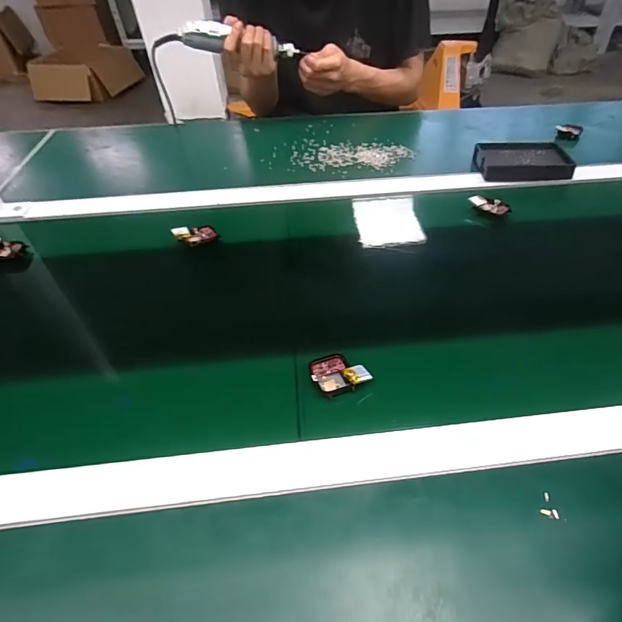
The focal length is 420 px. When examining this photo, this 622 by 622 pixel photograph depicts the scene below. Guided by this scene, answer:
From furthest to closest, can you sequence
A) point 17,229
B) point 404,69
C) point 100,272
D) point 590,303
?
point 404,69 → point 100,272 → point 17,229 → point 590,303

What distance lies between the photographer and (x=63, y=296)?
0.766 meters

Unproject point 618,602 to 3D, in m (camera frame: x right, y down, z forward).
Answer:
(0.199, 0.188, 0.237)

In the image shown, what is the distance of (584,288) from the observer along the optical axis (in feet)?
2.019

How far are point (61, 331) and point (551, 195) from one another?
33.76 inches

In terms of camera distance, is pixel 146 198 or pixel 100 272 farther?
pixel 100 272

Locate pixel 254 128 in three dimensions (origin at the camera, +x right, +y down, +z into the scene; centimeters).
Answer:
(-10.4, -35.3, 88.0)

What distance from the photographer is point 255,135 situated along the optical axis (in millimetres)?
848

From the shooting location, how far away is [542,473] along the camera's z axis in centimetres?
30.0

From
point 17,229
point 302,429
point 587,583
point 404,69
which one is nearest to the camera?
point 587,583

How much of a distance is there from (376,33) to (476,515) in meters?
1.023

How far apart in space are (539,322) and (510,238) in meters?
0.152

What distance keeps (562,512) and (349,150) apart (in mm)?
657

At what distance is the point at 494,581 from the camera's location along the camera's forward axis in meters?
0.254

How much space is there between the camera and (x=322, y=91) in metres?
0.878

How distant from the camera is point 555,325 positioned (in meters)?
0.649

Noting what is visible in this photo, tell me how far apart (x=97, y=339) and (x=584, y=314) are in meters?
0.870

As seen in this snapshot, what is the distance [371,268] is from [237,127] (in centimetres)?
39.7

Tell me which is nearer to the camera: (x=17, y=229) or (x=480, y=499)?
(x=480, y=499)

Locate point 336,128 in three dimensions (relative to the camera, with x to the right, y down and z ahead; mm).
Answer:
(56, -350, 855)

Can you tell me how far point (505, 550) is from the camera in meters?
0.267

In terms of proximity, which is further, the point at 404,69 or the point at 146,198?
the point at 404,69

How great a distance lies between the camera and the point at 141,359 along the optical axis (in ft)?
2.963
